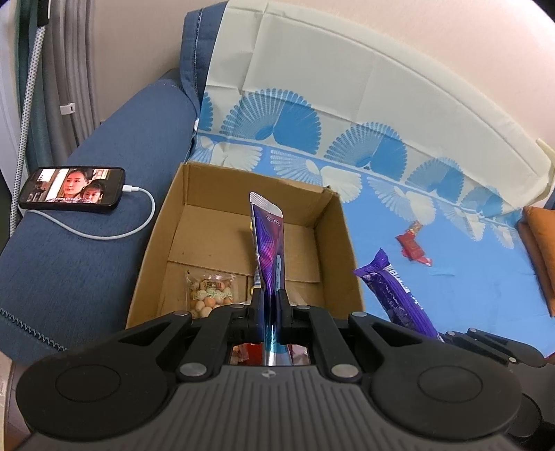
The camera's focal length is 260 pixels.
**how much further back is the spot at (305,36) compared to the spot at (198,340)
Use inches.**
16.3 inches.

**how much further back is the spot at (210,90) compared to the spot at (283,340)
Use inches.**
17.5 inches.

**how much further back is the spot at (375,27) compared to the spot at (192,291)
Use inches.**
7.0 inches.

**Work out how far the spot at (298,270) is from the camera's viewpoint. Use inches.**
Looks like 17.4 inches.

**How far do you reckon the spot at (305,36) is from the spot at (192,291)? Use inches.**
My estimate is 23.9 inches.

